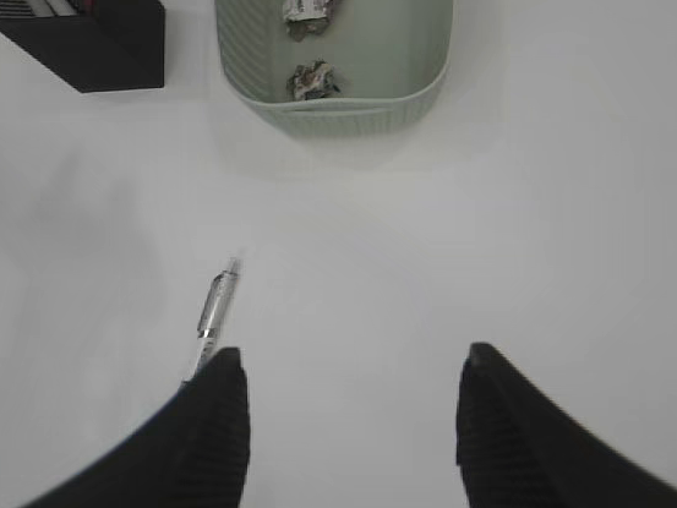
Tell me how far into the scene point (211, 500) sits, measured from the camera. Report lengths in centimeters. 9.2 cm, roughly.
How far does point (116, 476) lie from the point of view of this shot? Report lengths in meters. Somewhere near 0.075 m.
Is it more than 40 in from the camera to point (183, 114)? Nope.
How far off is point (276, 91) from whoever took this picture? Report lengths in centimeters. The camera is 47.3 cm from point (276, 91).
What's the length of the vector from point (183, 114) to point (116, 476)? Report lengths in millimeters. About 445 mm apart.
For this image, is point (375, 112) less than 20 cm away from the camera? Nope.
